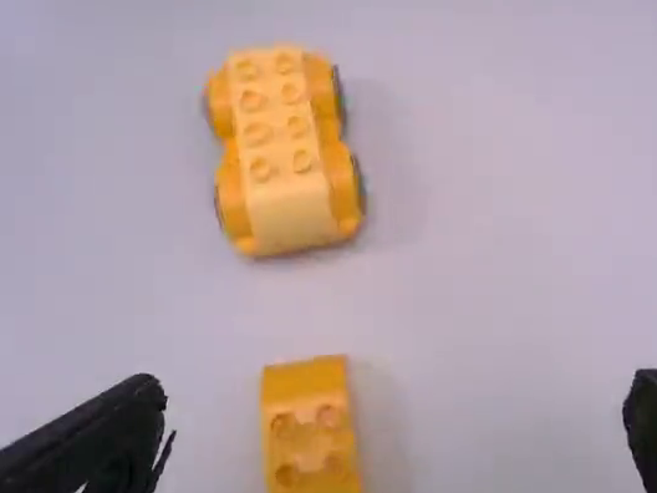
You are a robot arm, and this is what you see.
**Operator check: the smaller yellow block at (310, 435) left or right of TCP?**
Left

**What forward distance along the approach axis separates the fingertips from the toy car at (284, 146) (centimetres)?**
About 12.1 cm

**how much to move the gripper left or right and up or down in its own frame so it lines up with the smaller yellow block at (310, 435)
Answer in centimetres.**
Left by 2.9 cm / down by 6.0 cm

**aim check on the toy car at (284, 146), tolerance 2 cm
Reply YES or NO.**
NO

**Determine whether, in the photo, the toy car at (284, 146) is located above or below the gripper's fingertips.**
Above

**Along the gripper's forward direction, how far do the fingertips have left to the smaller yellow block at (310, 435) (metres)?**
About 0.043 m

